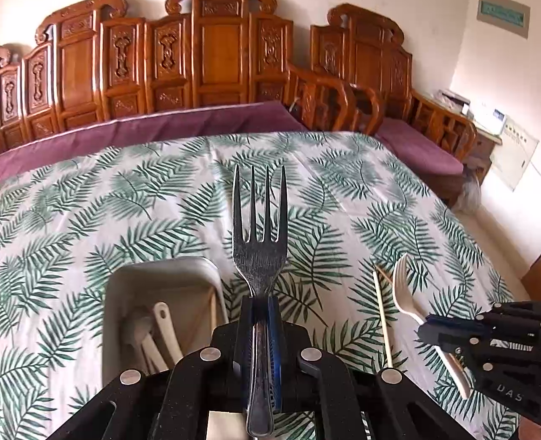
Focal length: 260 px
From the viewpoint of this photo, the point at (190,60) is 99 centimeters away.
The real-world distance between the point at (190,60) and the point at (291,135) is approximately 75 centimeters.
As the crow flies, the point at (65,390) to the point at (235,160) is 50 centimeters.
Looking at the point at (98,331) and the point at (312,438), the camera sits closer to the point at (312,438).
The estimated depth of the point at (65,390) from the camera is 17 centimeters.
